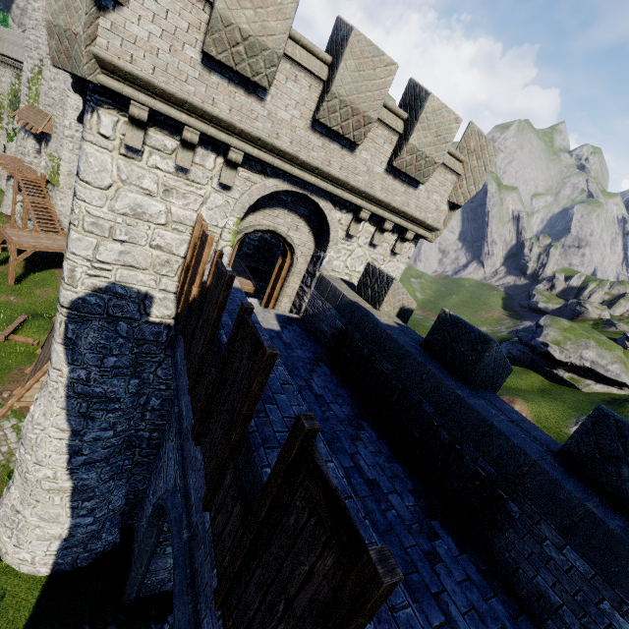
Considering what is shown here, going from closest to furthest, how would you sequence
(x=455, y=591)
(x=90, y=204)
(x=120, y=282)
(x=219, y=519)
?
(x=219, y=519)
(x=455, y=591)
(x=90, y=204)
(x=120, y=282)

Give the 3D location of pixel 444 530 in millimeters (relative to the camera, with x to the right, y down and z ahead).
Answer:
(1998, 3309, 4824)

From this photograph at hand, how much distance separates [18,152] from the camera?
95.4ft

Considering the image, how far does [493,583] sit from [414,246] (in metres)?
9.33

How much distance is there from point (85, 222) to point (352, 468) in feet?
25.0

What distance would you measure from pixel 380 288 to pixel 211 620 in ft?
23.1

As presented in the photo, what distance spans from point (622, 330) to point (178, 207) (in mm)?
66754

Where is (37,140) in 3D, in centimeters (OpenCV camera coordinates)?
(-2444, -1541, 2778)

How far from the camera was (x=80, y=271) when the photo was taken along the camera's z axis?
24.4ft

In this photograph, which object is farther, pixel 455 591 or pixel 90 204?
pixel 90 204

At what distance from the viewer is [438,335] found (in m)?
6.67

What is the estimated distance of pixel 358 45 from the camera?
6.68 m

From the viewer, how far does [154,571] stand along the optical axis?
10023mm

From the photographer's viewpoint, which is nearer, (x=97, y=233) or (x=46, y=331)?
(x=97, y=233)

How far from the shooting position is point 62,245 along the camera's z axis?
23.7 m

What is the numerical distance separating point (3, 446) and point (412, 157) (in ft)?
61.2

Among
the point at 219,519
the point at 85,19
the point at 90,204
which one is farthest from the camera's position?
the point at 90,204

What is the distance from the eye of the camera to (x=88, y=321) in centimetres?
803

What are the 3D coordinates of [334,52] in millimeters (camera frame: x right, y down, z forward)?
(451, -5859, 7035)

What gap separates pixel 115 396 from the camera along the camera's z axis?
29.4 ft

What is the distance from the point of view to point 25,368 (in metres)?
16.6

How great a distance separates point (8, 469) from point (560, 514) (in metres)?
17.5
